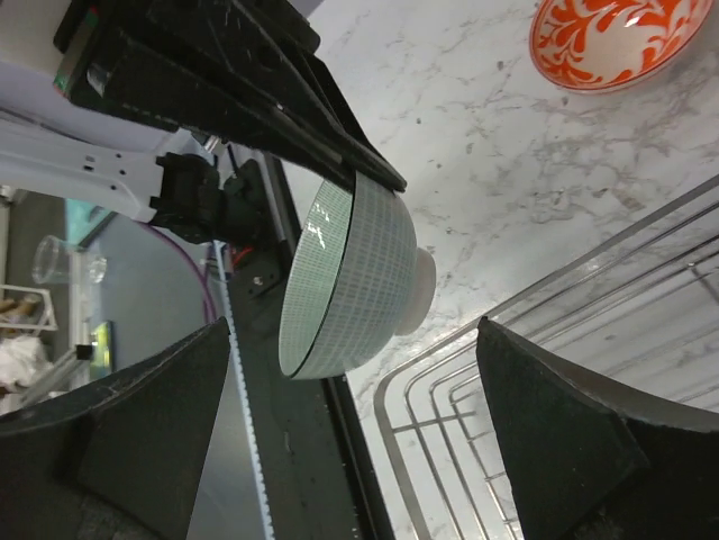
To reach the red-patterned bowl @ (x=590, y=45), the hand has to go right.
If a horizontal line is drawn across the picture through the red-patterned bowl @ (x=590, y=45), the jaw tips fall below it.
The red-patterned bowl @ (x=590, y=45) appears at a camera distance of 35.6 cm.
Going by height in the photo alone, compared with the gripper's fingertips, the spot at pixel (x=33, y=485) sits lower.
